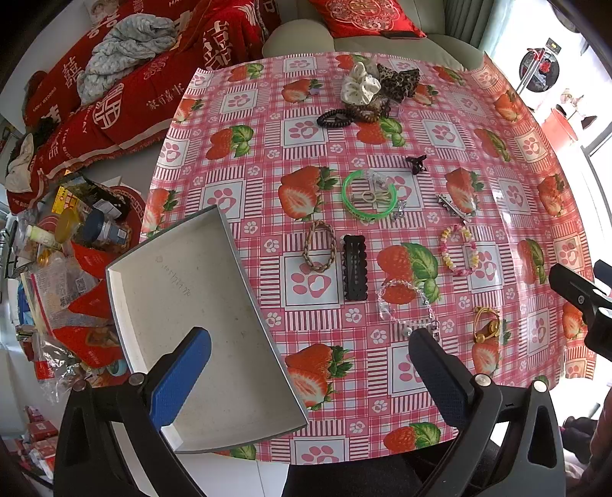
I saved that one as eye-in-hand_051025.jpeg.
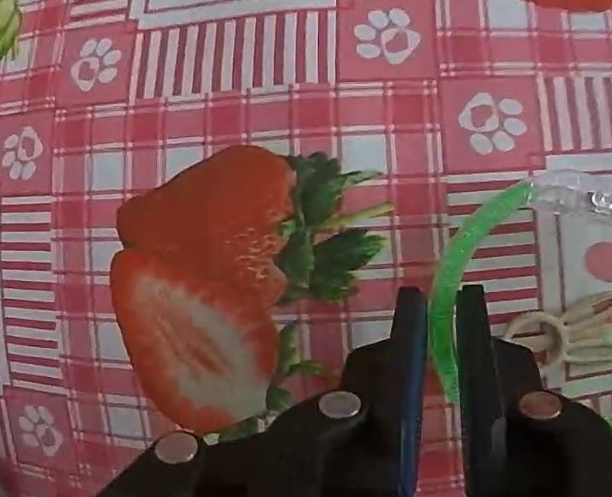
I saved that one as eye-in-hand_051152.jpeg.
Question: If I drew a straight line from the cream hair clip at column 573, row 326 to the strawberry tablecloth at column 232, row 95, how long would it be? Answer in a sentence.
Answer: Going straight from the cream hair clip at column 573, row 326 to the strawberry tablecloth at column 232, row 95 covers 11.4 cm.

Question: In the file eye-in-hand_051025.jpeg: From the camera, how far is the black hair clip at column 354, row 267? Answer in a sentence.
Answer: The black hair clip at column 354, row 267 lies at roughly 28.7 cm from the camera.

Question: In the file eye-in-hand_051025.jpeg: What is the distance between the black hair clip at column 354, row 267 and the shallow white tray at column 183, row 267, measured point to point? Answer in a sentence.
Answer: In the real scene, the black hair clip at column 354, row 267 and the shallow white tray at column 183, row 267 are separated by 23.4 cm, point to point.

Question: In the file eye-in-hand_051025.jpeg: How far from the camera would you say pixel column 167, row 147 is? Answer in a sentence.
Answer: The camera's distance to pixel column 167, row 147 comes out to 34.7 cm.

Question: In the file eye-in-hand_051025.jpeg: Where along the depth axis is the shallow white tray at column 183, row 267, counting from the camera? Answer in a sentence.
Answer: The distance from the camera to the shallow white tray at column 183, row 267 is 30.1 cm.

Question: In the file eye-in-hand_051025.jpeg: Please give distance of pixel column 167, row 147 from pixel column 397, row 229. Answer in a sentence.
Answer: Measured in 3D, the distance from pixel column 167, row 147 to pixel column 397, row 229 is 42.3 cm.

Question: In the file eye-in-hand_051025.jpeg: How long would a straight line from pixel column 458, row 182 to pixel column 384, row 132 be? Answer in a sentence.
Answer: The Euclidean distance from pixel column 458, row 182 to pixel column 384, row 132 measures 14.8 cm.

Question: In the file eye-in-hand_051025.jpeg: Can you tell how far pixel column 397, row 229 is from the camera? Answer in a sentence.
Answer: The image puts pixel column 397, row 229 at a depth of 29.8 cm.

